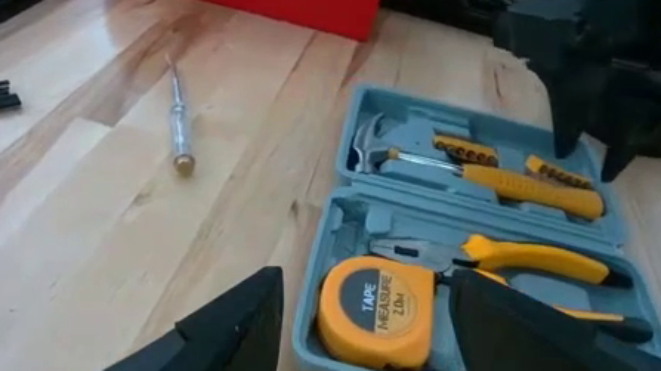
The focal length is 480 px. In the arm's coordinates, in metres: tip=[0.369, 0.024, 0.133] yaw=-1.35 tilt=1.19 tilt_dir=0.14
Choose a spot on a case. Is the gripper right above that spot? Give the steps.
Case: pixel (411, 201)
Going straight down, the gripper lands: below the picture
Gap right in the picture ≈ 0.061 m
Gap up in the picture ≈ 0.159 m
Picture right, in the arm's axes = (cos(yaw), sin(yaw)) = (cos(-1.35), sin(-1.35)) = (0.219, -0.976)
Picture up, in the arm's axes = (-sin(yaw), cos(yaw)) = (0.976, 0.219)
Move = gap right * picture right + gap up * picture up = 0.061 * (0.219, -0.976) + 0.159 * (0.976, 0.219) = (0.169, -0.025) m
Goal = tip + move = (0.369, 0.024) + (0.169, -0.025) = (0.538, -0.001) m
Length of the move = sqrt(0.169^2 + (-0.025)^2) = 0.171 m
Lined up (within 0.02 m)? 0.171 >= 0.02, so no
